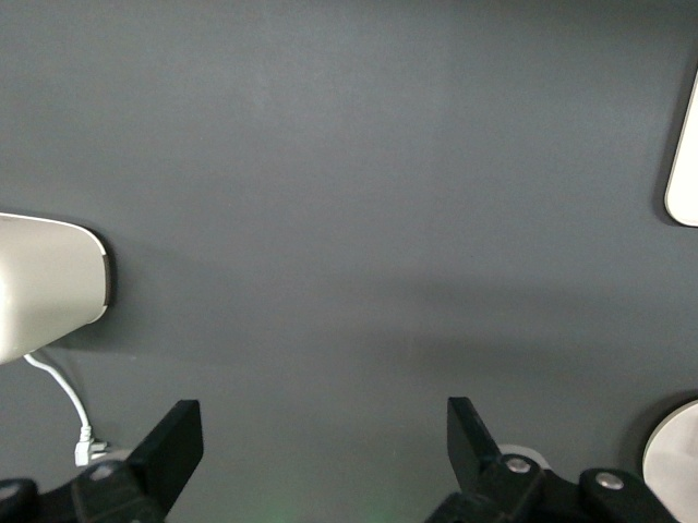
depth from camera for pixel (x=191, y=239)
Reply in plain English.
Answer: That's 54cm.
Can you see whether pixel (x=675, y=489) or pixel (x=418, y=34) is farther from the camera? Reply in plain English.
Answer: Looks like pixel (x=675, y=489).
Work out how far pixel (x=675, y=489) is from pixel (x=418, y=34). Reply in plain English.
Answer: My estimate is 68cm.
Please tell me the depth of pixel (x=283, y=314) as seen from the camera. Reply in plain English.
Answer: Roughly 56cm from the viewpoint.
I want to know how far pixel (x=614, y=105) is from the camera. Reply in plain English.
Answer: It's about 47cm away.
Along the viewing direction, how far away is pixel (x=14, y=182)? Reply in plain English.
Answer: It's about 54cm away.
What's the depth to pixel (x=170, y=291)? Reply in plain English.
Answer: 56cm from the camera.
Measure pixel (x=614, y=105) to pixel (x=14, y=182), straight line. Reply in plain English.
Answer: Best guess: 74cm.
